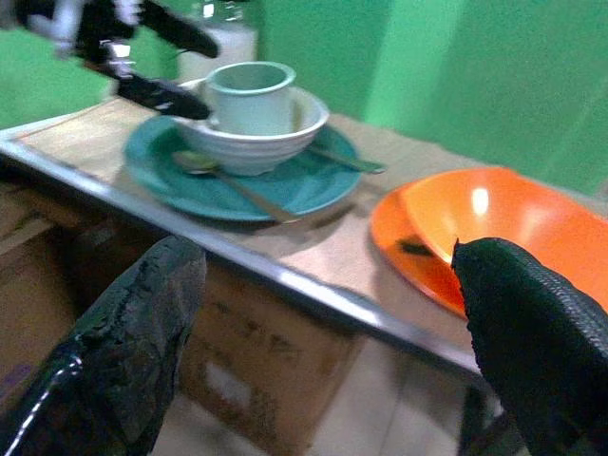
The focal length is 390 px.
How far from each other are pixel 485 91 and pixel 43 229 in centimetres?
61.2

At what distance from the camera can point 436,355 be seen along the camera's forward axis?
26.5 centimetres

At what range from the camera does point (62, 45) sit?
0.247 metres

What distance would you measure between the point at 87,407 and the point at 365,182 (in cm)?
38.3

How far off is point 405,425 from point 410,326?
0.694 m

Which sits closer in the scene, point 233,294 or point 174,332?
point 174,332

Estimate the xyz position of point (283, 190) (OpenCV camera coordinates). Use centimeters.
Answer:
(-1.7, -3.3, 37.2)

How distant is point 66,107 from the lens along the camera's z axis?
475 mm

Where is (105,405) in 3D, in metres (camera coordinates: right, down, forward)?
(-0.030, 0.028, 0.059)

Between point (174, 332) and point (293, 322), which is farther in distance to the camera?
point (293, 322)

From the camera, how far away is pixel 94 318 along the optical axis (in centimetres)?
6.2

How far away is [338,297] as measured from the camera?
293 mm

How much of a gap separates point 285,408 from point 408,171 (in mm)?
458

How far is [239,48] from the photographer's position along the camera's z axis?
505 millimetres

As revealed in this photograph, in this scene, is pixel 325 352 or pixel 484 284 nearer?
pixel 484 284

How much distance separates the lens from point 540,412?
69 millimetres

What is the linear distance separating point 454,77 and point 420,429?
28.95 inches

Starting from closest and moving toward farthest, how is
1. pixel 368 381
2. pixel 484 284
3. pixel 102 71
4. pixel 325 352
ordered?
pixel 484 284, pixel 102 71, pixel 325 352, pixel 368 381

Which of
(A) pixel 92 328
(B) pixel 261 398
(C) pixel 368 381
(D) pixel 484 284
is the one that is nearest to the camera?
(A) pixel 92 328

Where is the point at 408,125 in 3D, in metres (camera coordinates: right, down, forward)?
(0.145, -0.135, 0.522)

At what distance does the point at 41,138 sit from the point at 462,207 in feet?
1.466

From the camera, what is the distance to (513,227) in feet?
1.113

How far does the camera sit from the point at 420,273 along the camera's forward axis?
305mm
